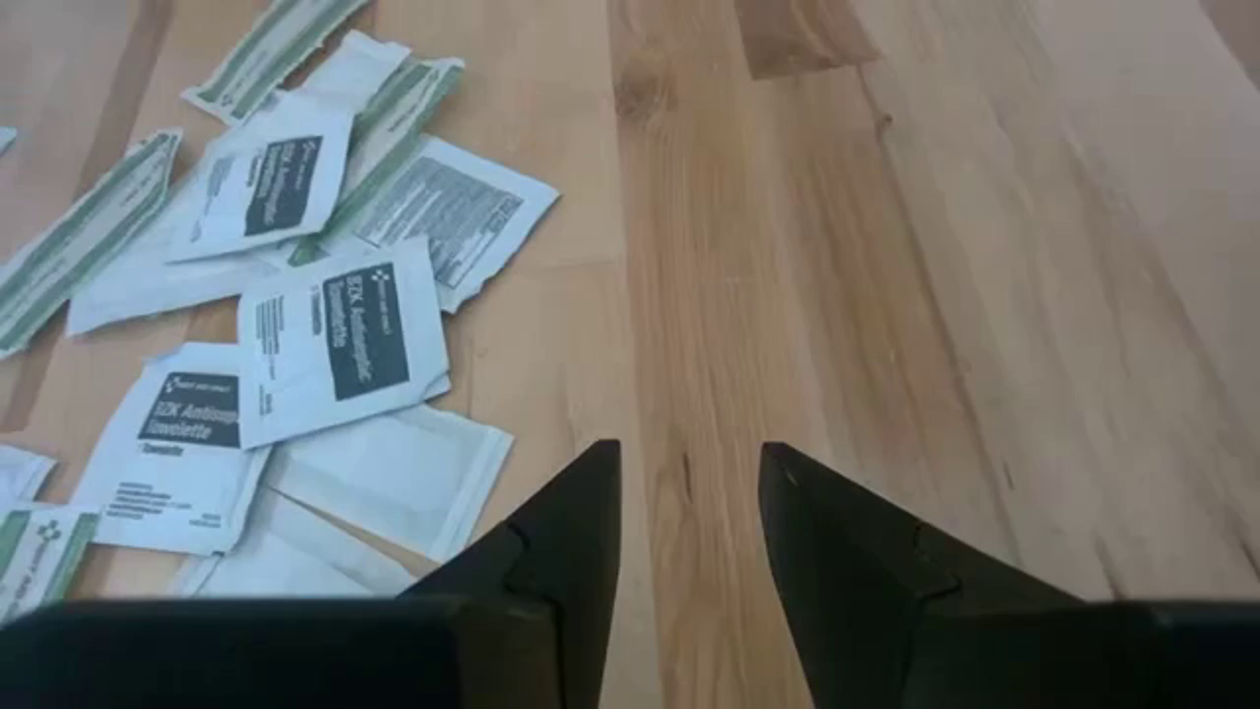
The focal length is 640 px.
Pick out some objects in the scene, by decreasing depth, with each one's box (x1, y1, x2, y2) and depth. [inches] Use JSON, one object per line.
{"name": "white antiseptic towelette packet", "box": [167, 93, 354, 262], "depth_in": 7.9}
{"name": "white antiseptic towelette packet", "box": [67, 32, 410, 335], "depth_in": 7.6}
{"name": "white antiseptic towelette packet", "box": [266, 136, 559, 313], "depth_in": 7.4}
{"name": "white antiseptic towelette packet", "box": [238, 242, 449, 449], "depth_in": 6.8}
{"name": "white antiseptic towelette packet", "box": [0, 445, 57, 504], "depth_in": 6.7}
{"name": "white antiseptic towelette packet", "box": [73, 343, 270, 555], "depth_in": 6.5}
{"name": "white antiseptic towelette packet", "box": [0, 502, 98, 622], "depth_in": 6.3}
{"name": "white antiseptic towelette packet", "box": [264, 406, 514, 563], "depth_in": 6.1}
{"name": "white antiseptic towelette packet", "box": [171, 490, 415, 597], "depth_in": 6.0}

